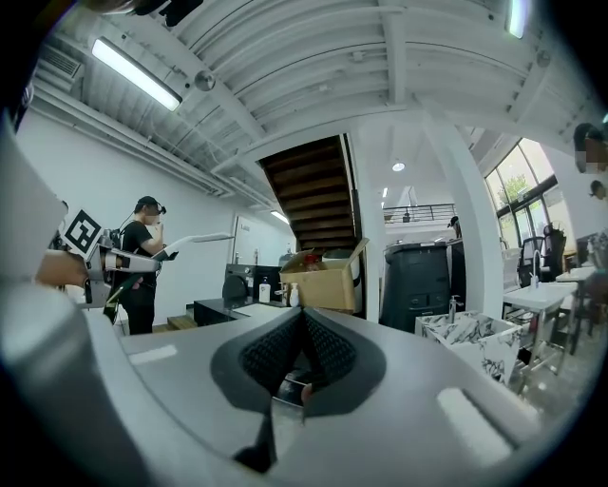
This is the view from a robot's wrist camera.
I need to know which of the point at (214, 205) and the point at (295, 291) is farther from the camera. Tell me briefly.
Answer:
Looks like the point at (214, 205).
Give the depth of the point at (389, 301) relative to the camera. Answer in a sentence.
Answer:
It's roughly 44.4 inches from the lens.
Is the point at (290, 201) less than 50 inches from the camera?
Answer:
no
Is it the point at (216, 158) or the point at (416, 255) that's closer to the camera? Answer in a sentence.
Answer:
It's the point at (416, 255).
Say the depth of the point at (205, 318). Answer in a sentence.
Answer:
I'd estimate 29.4 inches.
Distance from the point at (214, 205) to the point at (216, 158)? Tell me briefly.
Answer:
approx 39.7 inches
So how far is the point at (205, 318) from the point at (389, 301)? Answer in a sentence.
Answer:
It comes to 57.3 inches.
